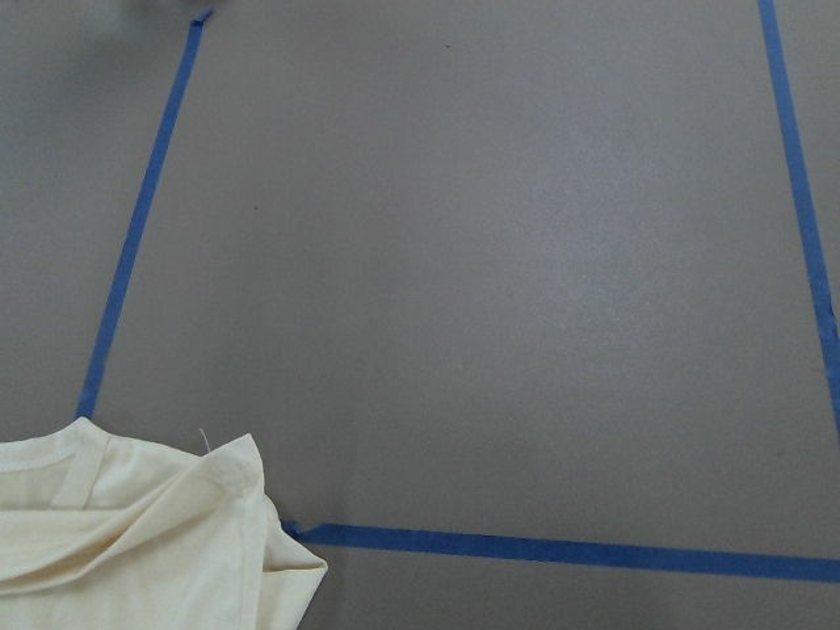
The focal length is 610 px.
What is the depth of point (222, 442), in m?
0.32
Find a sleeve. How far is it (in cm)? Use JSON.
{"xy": [293, 570], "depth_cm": 28.2}
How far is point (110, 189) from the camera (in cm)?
39.3
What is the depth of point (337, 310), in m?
0.34
